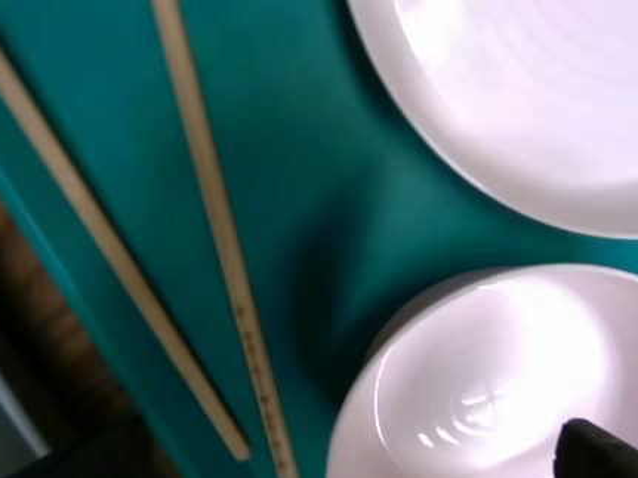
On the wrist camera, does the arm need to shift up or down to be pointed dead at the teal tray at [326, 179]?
Up.
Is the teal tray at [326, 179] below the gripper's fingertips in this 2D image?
No.
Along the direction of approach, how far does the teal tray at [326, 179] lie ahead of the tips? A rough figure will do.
~0.08 meters.
